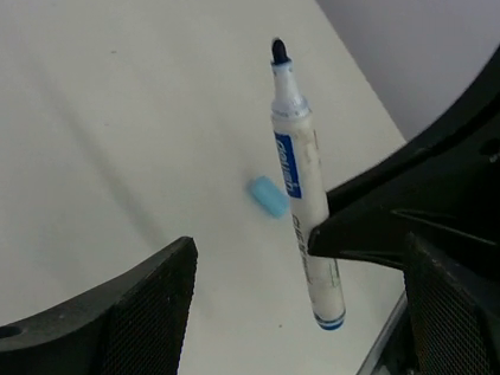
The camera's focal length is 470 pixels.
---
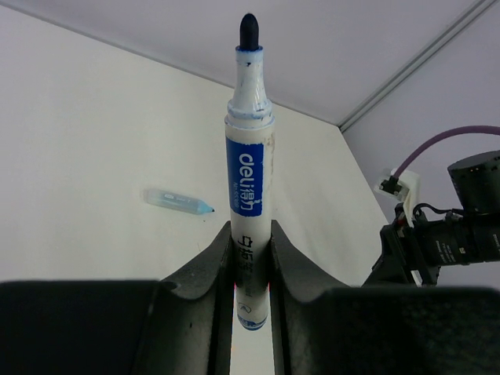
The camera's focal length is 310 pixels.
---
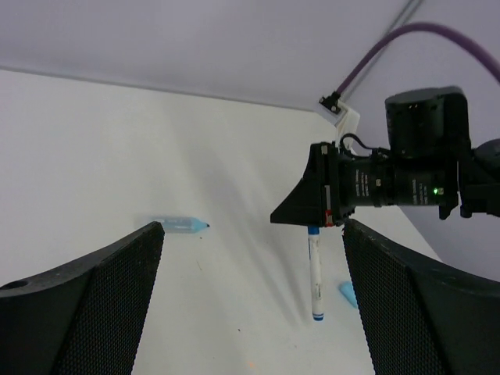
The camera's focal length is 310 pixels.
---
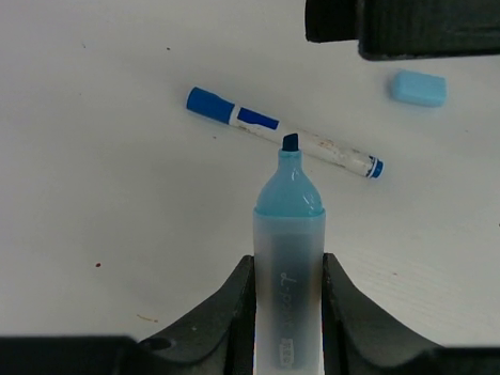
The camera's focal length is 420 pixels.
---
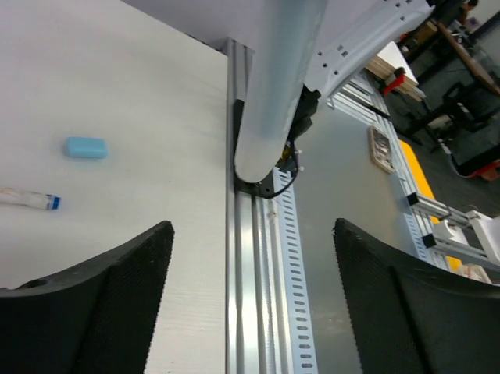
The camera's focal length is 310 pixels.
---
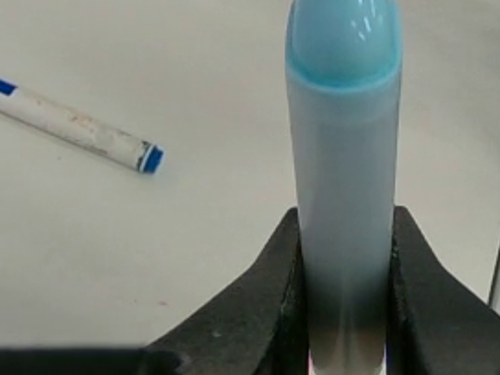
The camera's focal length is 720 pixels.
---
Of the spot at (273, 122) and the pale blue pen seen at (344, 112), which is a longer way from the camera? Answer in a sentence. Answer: Measured from the camera, the farther of the spot at (273, 122) and the pale blue pen seen at (344, 112) is the spot at (273, 122).
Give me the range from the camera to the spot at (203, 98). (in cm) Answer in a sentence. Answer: Along the camera's viewing axis, the spot at (203, 98) is 42.7 cm out.
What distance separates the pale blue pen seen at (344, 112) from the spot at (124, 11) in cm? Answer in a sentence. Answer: Measured in 3D, the distance from the pale blue pen seen at (344, 112) to the spot at (124, 11) is 38.2 cm.
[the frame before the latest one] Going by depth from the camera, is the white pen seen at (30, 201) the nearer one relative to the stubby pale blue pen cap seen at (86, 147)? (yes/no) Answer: Yes.
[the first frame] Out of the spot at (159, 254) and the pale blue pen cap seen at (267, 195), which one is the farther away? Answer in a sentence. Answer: Depth comparison of the spot at (159, 254) and the pale blue pen cap seen at (267, 195): the farther is the pale blue pen cap seen at (267, 195).
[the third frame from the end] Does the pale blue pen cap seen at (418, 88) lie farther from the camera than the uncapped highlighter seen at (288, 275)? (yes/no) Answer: Yes.
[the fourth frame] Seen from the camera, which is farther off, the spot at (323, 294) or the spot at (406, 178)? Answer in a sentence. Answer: Between the spot at (406, 178) and the spot at (323, 294), the one that lies farther from the camera is the spot at (406, 178).
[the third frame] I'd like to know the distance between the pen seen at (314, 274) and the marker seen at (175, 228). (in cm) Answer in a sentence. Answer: The pen seen at (314, 274) and the marker seen at (175, 228) are 20.2 cm apart.
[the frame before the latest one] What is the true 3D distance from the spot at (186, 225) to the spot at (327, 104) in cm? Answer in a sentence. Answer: The actual distance between the spot at (186, 225) and the spot at (327, 104) is close to 55.2 cm.
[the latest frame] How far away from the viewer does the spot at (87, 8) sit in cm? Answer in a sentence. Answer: Relative to the camera, the spot at (87, 8) sits at a depth of 44.0 cm.
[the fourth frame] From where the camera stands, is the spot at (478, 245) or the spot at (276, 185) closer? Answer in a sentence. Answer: Of the spot at (478, 245) and the spot at (276, 185), the one in front from the camera's view is the spot at (276, 185).
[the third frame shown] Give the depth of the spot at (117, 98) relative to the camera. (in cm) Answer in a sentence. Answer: Looking through the camera, the spot at (117, 98) is about 56.8 cm away.
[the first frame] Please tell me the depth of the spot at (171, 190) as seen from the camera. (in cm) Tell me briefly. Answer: The spot at (171, 190) is at a depth of 39.9 cm.
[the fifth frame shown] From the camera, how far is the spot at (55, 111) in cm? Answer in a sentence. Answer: The spot at (55, 111) appears at a camera distance of 36.8 cm.
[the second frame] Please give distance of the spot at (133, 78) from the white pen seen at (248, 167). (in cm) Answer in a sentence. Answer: Measured point to point, the spot at (133, 78) and the white pen seen at (248, 167) are 53.2 cm apart.
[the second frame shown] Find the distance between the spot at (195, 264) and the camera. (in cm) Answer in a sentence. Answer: The spot at (195, 264) lies at roughly 9.4 cm from the camera.
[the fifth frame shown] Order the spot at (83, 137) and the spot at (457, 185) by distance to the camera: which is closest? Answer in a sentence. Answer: Out of the spot at (83, 137) and the spot at (457, 185), closest to the camera is the spot at (83, 137).
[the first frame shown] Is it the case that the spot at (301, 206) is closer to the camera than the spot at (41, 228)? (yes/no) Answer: Yes.
